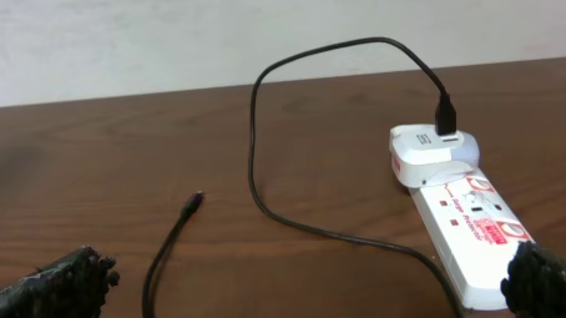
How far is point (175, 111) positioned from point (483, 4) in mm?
459

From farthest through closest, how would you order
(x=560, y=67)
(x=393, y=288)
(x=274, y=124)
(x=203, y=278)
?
(x=560, y=67), (x=274, y=124), (x=203, y=278), (x=393, y=288)

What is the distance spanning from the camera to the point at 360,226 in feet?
1.129

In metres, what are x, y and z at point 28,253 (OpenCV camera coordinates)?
(-0.223, 0.083, 0.364)

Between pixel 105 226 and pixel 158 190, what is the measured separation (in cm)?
6.1

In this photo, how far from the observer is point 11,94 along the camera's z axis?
0.624 meters

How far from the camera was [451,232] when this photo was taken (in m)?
0.293

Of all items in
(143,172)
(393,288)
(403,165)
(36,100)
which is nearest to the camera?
(393,288)

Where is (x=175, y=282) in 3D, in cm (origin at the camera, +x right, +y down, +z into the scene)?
(-8.2, 9.5, 31.9)

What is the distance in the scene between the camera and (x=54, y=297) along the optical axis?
8.1cm

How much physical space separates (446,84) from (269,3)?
270mm

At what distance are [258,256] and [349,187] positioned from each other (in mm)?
112

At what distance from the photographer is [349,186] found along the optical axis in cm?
38.9

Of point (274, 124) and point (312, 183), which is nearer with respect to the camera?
point (312, 183)

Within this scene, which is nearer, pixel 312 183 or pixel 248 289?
pixel 248 289

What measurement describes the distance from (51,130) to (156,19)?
8.22 inches

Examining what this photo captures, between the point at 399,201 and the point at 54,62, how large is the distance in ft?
1.735

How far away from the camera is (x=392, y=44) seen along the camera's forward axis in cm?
56.7

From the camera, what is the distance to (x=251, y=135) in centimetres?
47.9

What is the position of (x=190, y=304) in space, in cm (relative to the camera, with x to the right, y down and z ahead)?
(-6.7, 10.5, 30.0)

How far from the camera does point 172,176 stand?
1.436ft

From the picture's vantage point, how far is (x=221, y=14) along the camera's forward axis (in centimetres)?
55.7

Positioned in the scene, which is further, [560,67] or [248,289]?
[560,67]
